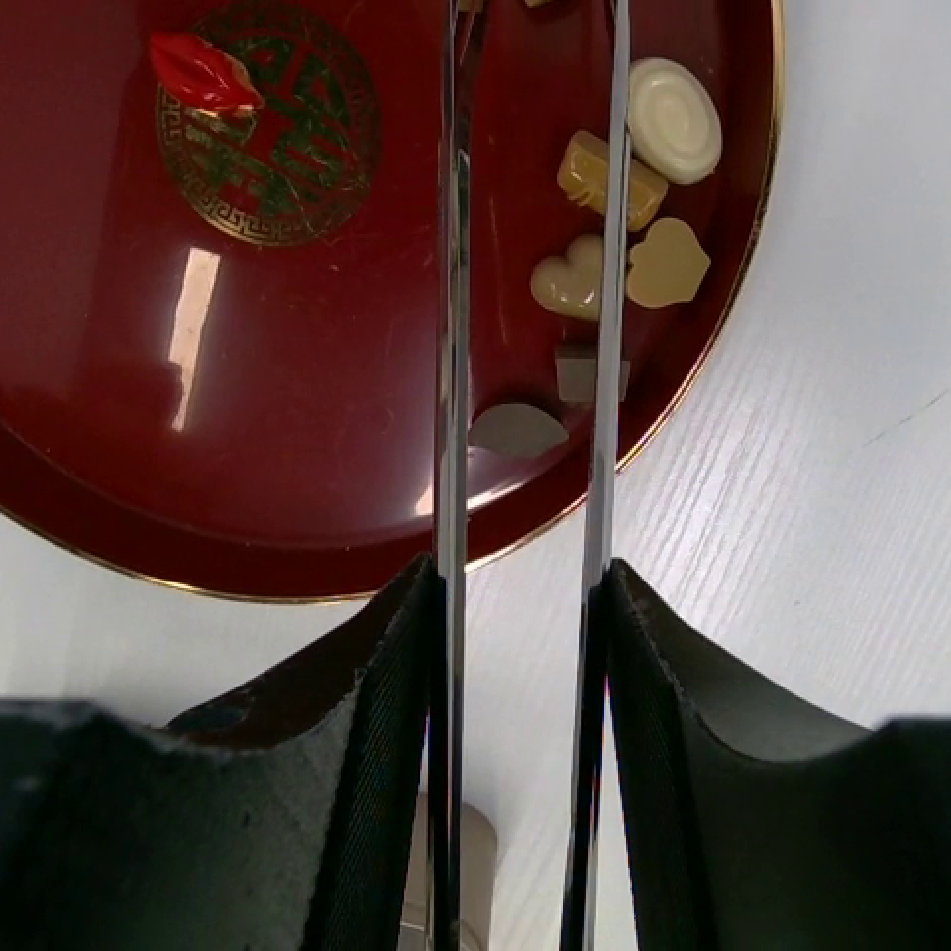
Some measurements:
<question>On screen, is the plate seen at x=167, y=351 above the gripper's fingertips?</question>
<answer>Yes</answer>
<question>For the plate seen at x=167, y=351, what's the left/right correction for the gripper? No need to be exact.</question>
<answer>120 millimetres left</answer>
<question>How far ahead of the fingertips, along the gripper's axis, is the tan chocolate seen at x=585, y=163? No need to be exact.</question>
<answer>128 millimetres</answer>
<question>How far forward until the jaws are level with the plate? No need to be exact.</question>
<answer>115 millimetres</answer>
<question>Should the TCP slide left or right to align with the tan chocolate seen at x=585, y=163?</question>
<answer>Right</answer>
